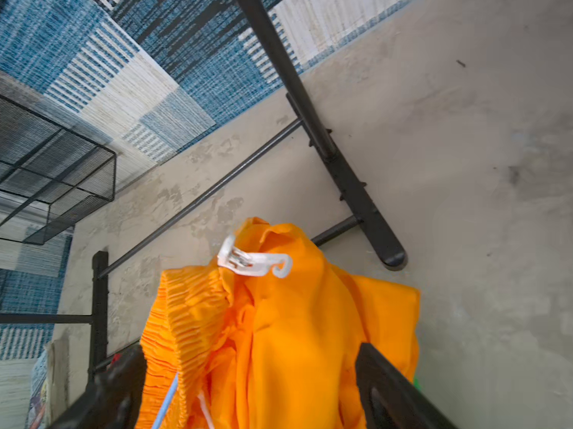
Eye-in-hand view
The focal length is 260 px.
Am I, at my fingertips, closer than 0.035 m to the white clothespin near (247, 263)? No
